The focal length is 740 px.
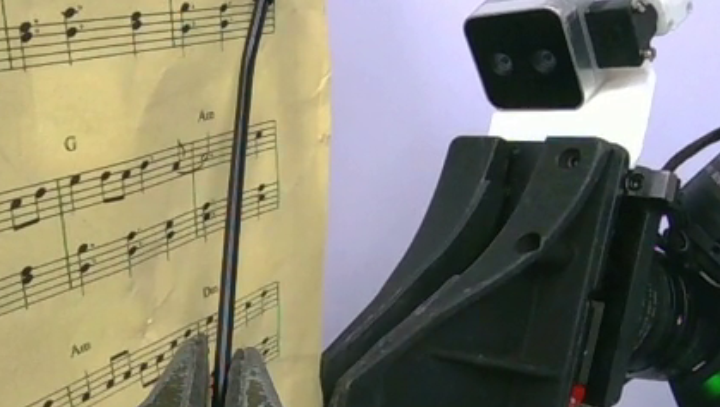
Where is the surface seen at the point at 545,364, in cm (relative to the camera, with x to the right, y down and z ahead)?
(5.8, 5.2, 24.3)

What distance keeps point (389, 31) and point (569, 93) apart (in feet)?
1.26

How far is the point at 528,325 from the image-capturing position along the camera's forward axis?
0.806 feet

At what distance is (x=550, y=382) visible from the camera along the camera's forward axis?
24.3cm

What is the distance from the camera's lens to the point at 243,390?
0.11 m

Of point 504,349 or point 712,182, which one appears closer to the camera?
point 504,349

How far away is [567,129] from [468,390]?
0.11 meters

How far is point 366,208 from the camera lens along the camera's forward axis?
0.71 meters

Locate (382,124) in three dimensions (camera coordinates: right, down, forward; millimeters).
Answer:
(17, -70, 684)

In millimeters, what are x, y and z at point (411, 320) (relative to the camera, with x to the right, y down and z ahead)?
(15, 36, 229)

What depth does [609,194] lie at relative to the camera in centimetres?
25.0

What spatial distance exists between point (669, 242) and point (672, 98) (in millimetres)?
348

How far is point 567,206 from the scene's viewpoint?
244mm

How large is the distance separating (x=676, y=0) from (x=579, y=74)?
0.136 feet

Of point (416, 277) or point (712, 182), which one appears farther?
point (712, 182)

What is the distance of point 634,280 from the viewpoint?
0.26 m

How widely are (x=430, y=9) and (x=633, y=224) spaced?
0.42 metres

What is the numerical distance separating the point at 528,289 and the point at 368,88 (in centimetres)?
45.3

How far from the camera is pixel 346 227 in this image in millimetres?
728

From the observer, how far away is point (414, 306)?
0.24 metres
